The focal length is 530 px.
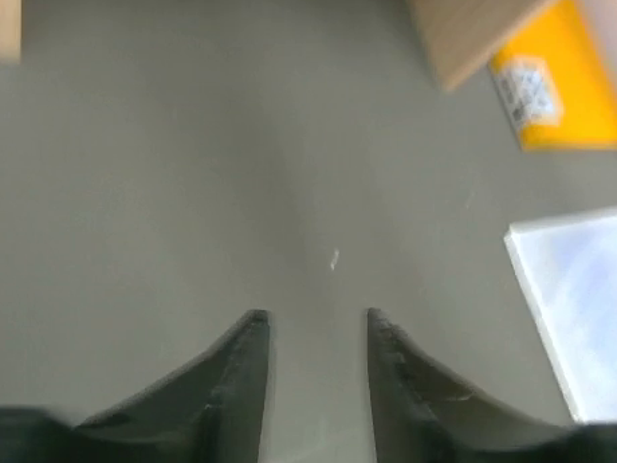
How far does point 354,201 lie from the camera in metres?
0.430

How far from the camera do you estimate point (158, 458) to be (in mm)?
43

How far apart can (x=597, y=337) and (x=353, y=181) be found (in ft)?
0.965

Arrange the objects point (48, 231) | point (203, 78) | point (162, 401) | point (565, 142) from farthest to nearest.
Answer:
point (565, 142)
point (203, 78)
point (48, 231)
point (162, 401)

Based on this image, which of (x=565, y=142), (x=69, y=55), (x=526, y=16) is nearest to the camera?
(x=69, y=55)

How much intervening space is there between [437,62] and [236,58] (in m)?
0.217

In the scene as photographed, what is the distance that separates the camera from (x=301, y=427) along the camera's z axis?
340 mm

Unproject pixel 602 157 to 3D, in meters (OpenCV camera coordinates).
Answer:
(0.358, -0.090, 0.633)

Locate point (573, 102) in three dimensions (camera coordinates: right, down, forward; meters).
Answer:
(0.315, -0.153, 0.624)

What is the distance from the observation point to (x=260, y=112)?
420 mm

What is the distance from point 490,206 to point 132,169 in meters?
0.331

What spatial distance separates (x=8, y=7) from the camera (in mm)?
300

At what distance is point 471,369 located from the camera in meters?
0.423

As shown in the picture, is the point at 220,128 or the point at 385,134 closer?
the point at 220,128

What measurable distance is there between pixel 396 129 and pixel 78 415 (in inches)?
13.68

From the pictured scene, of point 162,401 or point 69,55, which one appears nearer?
point 162,401

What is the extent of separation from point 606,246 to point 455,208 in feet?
0.707

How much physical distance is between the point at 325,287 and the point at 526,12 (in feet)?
0.943

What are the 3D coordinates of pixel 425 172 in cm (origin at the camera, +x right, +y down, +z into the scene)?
(10.7, -5.4, 48.1)

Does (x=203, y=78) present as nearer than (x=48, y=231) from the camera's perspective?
No

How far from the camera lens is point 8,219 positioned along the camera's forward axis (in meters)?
0.305

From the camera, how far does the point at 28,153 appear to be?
32.5 cm

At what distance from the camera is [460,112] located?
53.6 cm
